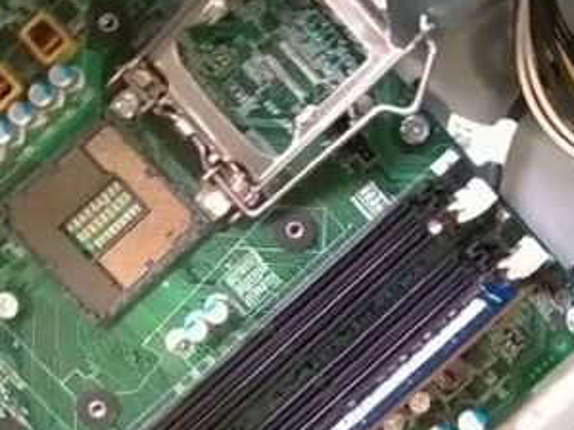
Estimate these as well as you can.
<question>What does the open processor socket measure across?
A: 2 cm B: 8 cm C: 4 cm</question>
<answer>C</answer>
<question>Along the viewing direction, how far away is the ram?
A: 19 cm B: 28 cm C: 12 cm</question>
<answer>A</answer>
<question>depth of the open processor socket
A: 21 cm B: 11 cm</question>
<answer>A</answer>
